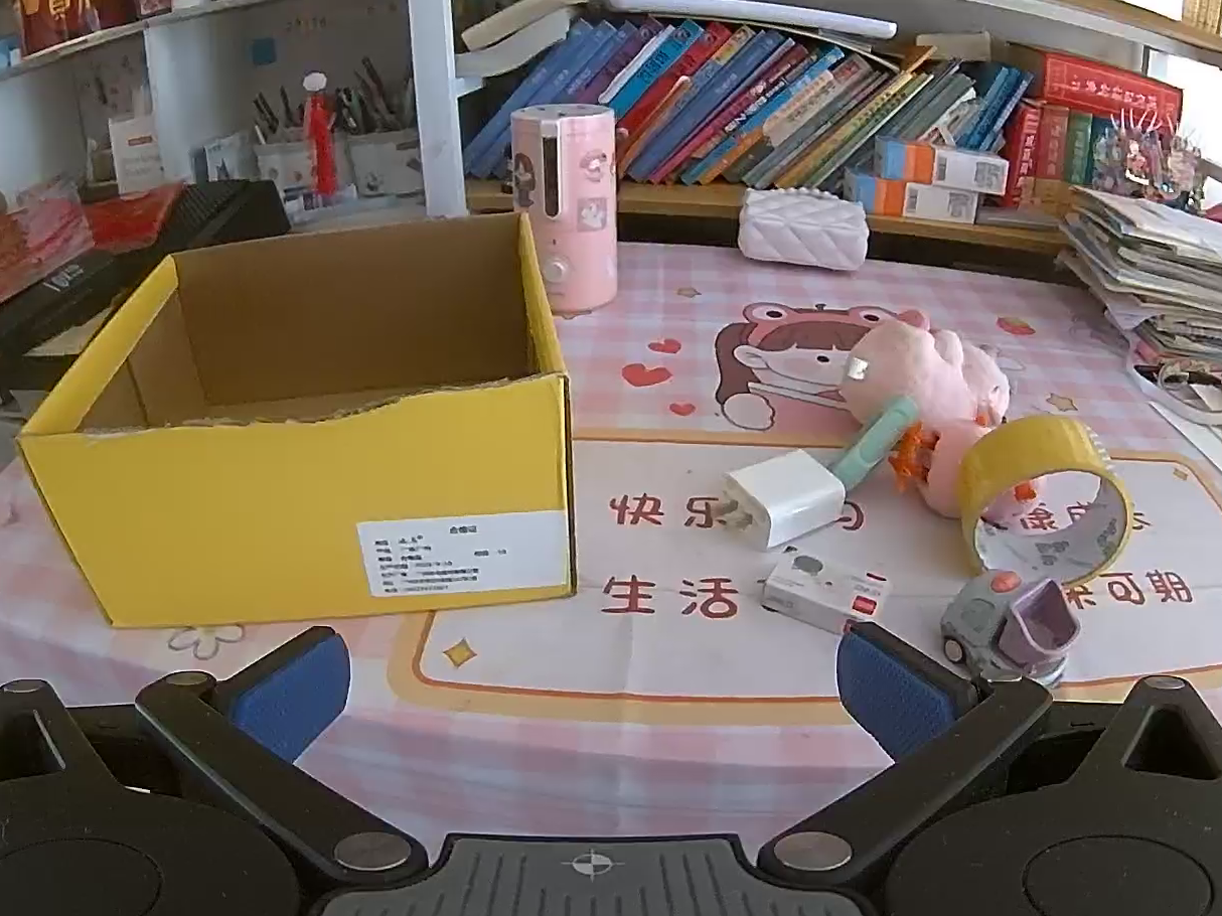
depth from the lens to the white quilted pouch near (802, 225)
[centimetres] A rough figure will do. 66cm
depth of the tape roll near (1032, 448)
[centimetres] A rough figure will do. 31cm
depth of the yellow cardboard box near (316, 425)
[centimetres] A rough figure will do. 27cm
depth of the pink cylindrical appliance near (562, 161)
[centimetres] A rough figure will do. 53cm
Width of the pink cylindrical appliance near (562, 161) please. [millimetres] 74mm
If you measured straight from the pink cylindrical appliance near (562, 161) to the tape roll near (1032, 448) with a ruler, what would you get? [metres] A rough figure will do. 0.39m
